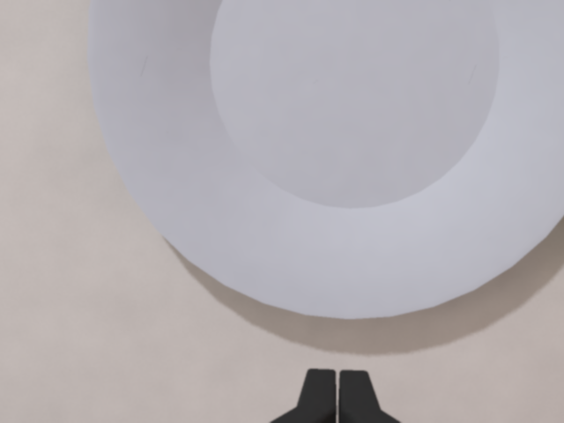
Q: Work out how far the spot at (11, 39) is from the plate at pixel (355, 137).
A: 142 millimeters
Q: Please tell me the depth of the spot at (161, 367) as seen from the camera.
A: 262 millimeters
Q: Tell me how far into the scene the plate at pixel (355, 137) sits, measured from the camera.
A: 234 millimeters
